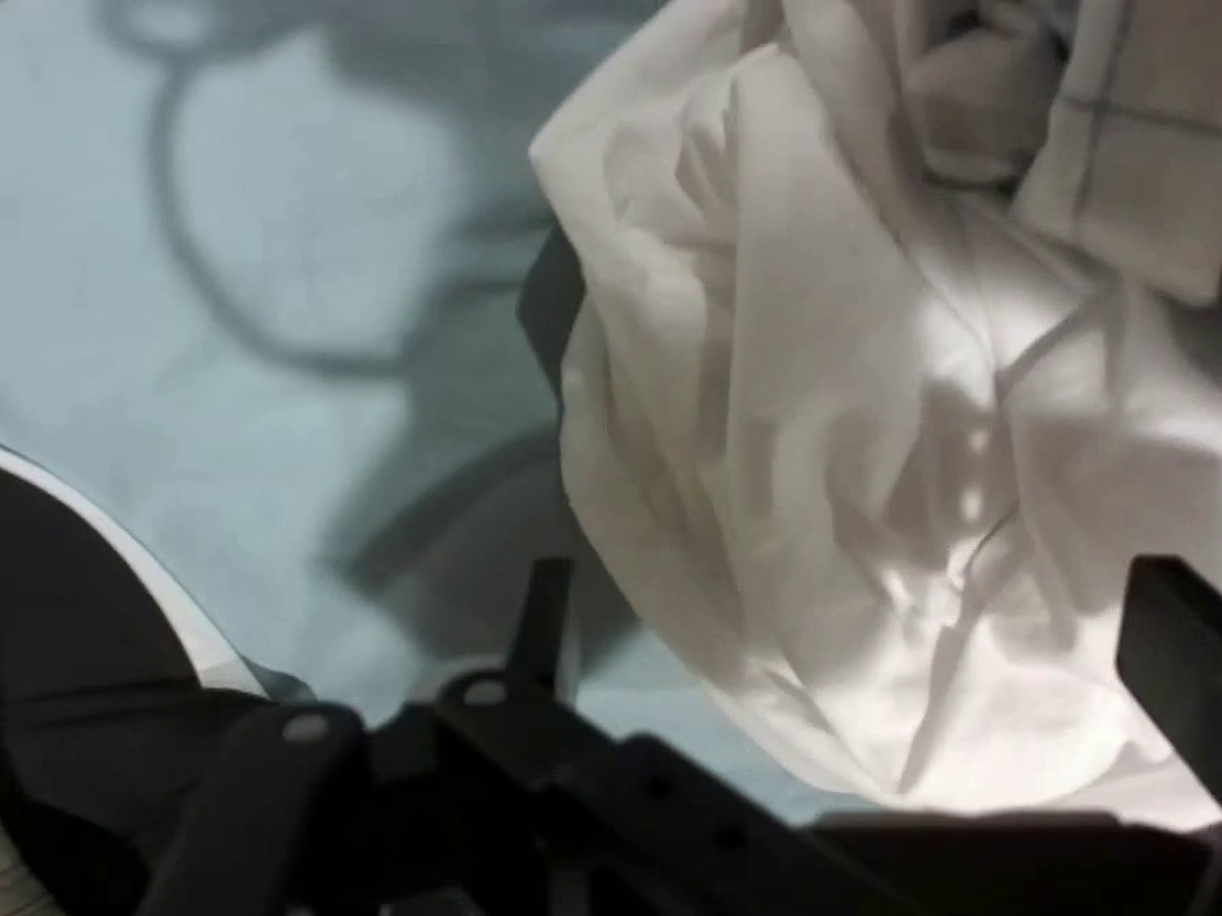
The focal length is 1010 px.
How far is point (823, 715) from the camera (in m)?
0.21
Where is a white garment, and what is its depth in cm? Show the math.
Position in the image: (901, 422)
Endpoints: (703, 679), (1097, 276)
Size in pixels = sqrt((1097 - 703)^2 + (679 - 276)^2) = 564 px
Real size ≈ 12.0 cm
Depth = focal length * real size / size in pixels = 1010 * 12.0 / 564 = 21.5 cm
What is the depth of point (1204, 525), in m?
0.19
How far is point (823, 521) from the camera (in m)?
0.21
